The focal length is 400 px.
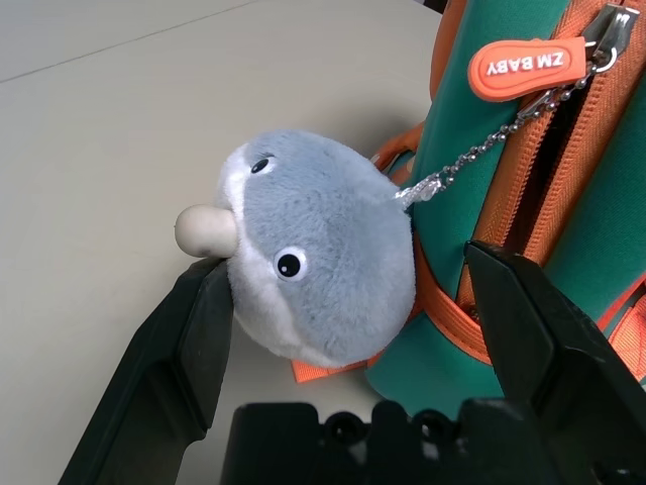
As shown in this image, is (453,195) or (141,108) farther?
(141,108)

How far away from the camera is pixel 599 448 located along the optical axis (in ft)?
0.226

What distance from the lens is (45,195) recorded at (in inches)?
9.81

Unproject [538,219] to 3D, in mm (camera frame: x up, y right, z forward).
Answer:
(8, 63, 118)

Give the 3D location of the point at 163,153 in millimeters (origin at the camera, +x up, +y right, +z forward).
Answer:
(69, -123, 297)

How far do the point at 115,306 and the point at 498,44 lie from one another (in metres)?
0.215

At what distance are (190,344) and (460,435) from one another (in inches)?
2.18

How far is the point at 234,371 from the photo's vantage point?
212mm

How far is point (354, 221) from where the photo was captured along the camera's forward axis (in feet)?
0.400

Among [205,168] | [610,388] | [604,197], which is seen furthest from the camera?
[205,168]

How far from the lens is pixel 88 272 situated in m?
0.225

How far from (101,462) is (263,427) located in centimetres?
2.5

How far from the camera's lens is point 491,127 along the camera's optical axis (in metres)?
0.112

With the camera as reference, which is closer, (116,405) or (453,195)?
(116,405)

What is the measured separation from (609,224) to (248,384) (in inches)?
6.87

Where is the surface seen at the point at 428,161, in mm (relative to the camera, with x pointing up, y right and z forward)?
(28, 34, 133)

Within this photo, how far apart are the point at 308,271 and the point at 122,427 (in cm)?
6.3

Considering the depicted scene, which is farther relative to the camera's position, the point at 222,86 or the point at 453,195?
the point at 222,86

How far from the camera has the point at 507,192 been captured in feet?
0.384

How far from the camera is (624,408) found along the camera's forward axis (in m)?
0.064

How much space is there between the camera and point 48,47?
339 millimetres

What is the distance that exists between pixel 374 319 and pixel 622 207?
2.91 inches

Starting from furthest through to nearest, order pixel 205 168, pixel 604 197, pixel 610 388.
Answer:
pixel 205 168
pixel 604 197
pixel 610 388
